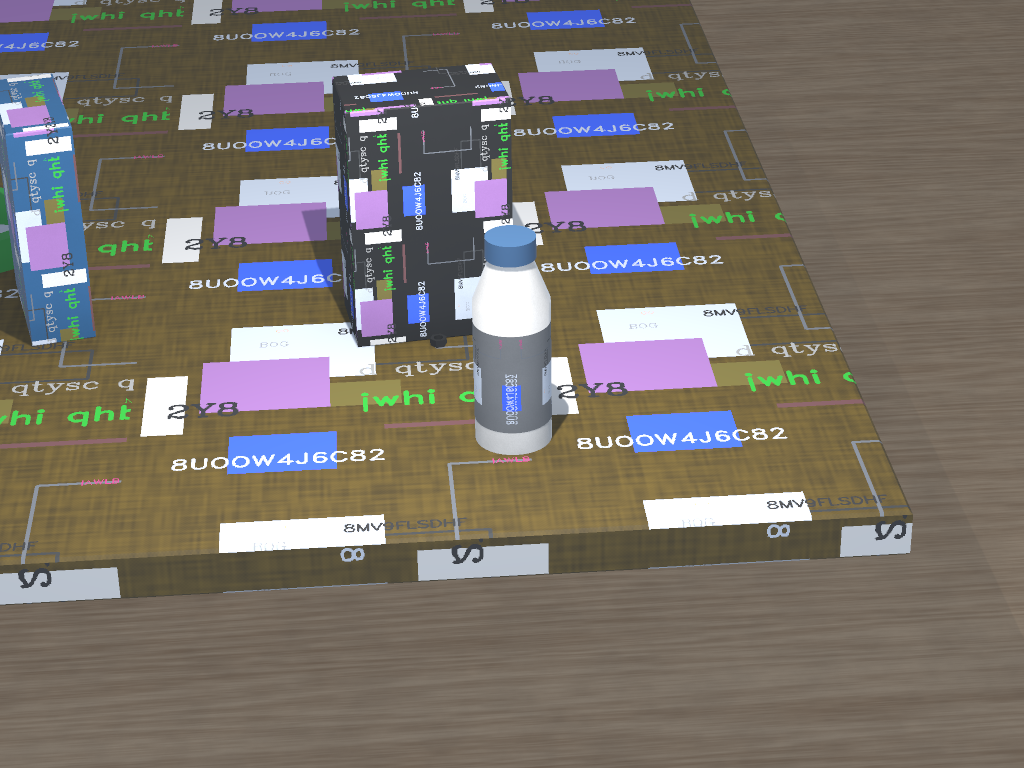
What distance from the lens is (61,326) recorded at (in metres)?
1.512

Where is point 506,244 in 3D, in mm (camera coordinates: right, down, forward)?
(-3, -80, 1328)

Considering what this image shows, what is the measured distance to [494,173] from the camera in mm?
1465

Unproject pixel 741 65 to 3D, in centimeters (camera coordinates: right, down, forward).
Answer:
(42.6, -59.1, 430.6)

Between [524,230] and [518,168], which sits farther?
[518,168]

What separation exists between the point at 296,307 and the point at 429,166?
0.163 meters

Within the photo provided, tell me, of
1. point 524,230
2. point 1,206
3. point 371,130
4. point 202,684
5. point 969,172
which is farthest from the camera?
point 969,172

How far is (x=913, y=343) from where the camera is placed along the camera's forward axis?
10.937 ft

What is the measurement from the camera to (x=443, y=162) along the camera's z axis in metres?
1.455

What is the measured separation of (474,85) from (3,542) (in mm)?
413

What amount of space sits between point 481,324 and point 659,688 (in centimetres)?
133.7

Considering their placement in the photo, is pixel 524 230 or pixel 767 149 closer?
pixel 524 230

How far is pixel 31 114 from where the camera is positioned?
57.84 inches

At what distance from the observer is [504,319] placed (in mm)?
1339

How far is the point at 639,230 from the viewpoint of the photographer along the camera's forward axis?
1655 millimetres

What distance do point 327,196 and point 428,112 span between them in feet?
0.959

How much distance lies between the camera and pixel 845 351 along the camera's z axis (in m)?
3.316
